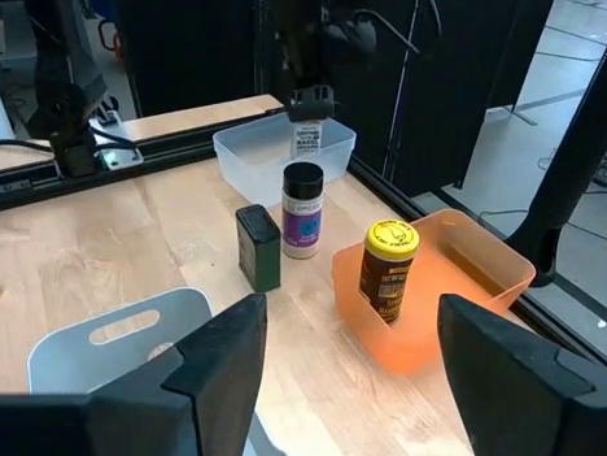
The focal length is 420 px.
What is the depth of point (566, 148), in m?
1.383
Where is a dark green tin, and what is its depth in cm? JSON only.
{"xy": [260, 247], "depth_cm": 42.4}
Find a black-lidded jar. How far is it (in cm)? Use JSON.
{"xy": [302, 207], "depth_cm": 46.4}
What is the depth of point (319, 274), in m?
0.498
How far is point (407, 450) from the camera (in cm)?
35.1
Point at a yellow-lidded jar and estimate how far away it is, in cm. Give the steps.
Pixel: (388, 266)
Opposite edges: (361, 262), (406, 275)
Size in the image = √((406 − 361)² + (275 − 262)²) = 47 px
Physical size ≈ 4.4 cm
Depth = focal length × physical size ÷ size in the image = 420 × 4.4 ÷ 47 = 39.3 cm
